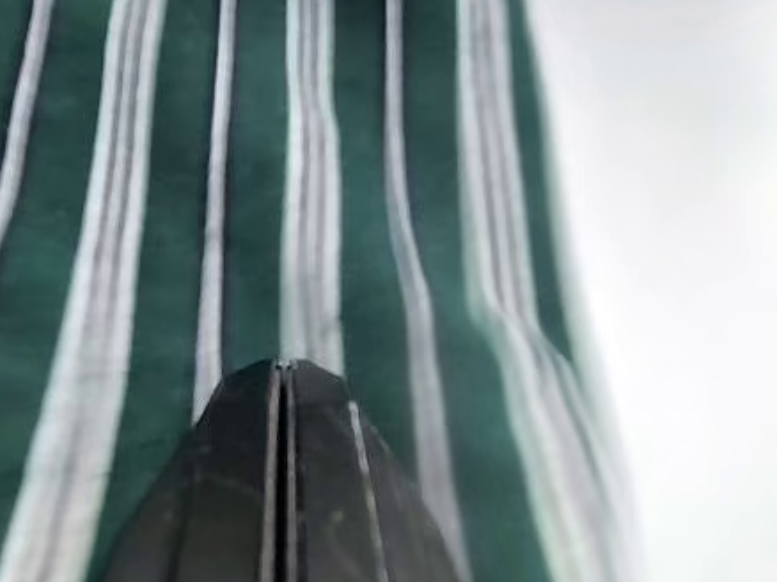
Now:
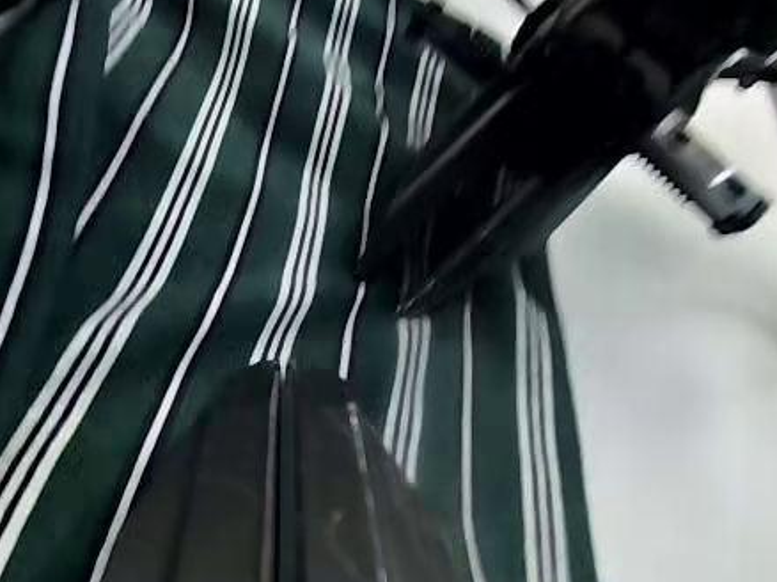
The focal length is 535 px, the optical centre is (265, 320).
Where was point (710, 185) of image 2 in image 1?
out of view
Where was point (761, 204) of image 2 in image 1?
out of view
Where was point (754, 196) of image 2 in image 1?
out of view
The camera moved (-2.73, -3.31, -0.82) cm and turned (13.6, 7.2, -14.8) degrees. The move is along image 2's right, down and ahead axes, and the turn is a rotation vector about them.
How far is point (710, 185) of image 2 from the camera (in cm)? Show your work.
Match in image 1: out of view, so can't triangulate
Depth by eye ≈ 15.7 cm
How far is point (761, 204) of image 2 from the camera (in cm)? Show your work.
Match in image 1: out of view, so can't triangulate
Depth by eye ≈ 15.9 cm
